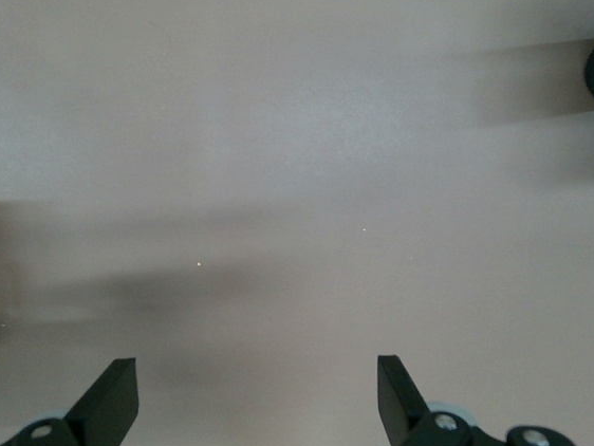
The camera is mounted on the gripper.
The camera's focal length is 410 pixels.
The distance from the camera to pixel 200,330 is 24 inches.
Measured from the camera, pixel 30,143 is 22 inches away.
Looking through the camera, pixel 90,75 is about 22 inches away.
Seen from the camera, pixel 14,127 lies at a depth of 22 inches.
The depth of pixel 427,126 is 23 inches.
Pixel 504,246 sits 24 inches from the camera.
